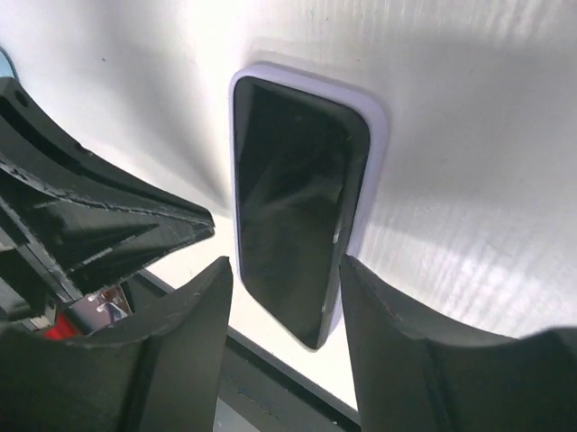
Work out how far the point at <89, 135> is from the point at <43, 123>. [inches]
roughly 6 in

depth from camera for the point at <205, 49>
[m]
roughly 0.17 m

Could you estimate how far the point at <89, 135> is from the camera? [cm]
roughly 29 cm

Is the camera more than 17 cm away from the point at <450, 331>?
no

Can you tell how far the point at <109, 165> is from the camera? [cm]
roughly 18 cm

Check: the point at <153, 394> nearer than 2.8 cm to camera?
no

